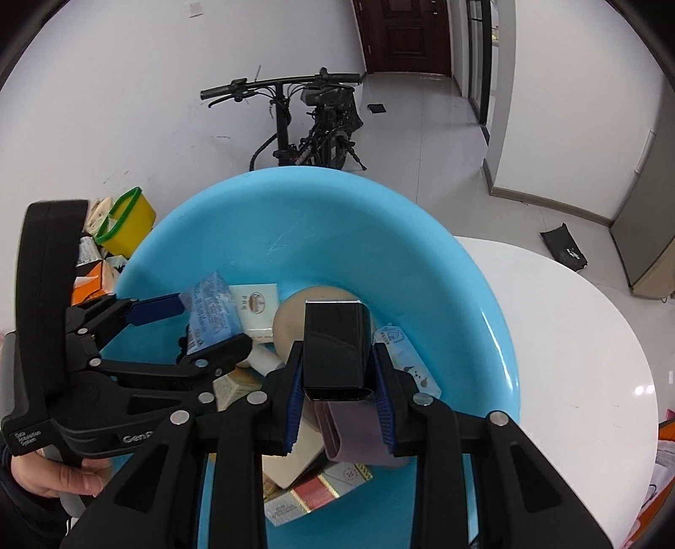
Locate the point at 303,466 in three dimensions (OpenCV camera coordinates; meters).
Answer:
(-0.022, 0.124, 0.143)

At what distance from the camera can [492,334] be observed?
95 millimetres

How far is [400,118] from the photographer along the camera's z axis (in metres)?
1.897

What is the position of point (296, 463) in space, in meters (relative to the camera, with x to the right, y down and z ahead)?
(-0.027, 0.123, 0.144)

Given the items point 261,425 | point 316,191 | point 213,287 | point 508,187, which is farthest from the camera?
point 508,187

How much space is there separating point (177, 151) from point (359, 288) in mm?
969

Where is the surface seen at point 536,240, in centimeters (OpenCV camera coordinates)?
(105.7, -22.3, 105.4)

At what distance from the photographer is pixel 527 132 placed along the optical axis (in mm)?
849

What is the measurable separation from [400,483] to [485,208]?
1.455m

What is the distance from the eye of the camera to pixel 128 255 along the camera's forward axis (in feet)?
1.329

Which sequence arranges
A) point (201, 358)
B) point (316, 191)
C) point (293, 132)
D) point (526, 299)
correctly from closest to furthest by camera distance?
point (201, 358) < point (316, 191) < point (526, 299) < point (293, 132)

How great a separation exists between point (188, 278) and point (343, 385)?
18.1cm

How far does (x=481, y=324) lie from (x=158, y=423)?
5.72 inches

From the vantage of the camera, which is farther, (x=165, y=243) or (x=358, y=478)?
(x=165, y=243)

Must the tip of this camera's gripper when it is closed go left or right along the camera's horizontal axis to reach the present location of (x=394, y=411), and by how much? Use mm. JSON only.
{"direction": "right", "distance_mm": 17}

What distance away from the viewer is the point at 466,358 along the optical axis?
0.103m

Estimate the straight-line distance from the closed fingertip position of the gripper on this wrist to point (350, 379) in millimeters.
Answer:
31

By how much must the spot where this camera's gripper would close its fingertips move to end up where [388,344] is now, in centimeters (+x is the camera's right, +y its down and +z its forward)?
(3.4, 0.5, 4.0)

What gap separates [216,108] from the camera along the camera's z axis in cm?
85.6

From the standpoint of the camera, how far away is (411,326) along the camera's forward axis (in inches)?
6.16

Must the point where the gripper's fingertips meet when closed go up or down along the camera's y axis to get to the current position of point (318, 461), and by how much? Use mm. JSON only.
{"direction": "down", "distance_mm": 86}

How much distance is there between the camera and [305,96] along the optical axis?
0.914m

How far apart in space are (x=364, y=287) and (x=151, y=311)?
0.553 feet

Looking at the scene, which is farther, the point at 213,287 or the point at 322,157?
the point at 322,157

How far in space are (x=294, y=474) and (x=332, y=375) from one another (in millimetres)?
108

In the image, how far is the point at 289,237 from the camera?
0.627 feet

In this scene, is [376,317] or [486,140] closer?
[376,317]
